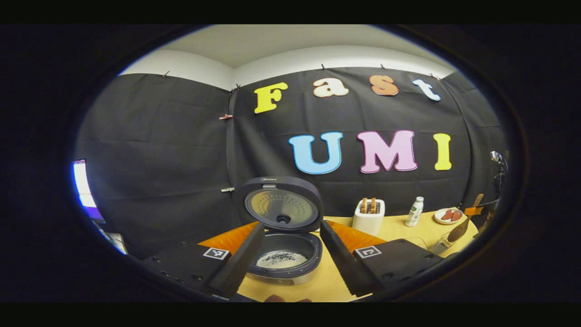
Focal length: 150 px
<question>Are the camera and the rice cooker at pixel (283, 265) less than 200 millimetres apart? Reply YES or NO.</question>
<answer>NO</answer>
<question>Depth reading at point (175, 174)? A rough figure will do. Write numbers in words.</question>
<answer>seven hundred twenty-four millimetres</answer>
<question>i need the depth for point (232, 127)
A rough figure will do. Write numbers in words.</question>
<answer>one thousand ninety-four millimetres</answer>
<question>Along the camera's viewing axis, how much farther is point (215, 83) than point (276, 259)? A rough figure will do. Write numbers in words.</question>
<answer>eight hundred twenty-nine millimetres</answer>
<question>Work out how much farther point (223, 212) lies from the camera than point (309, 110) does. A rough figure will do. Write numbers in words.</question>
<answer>one hundred fifty millimetres</answer>
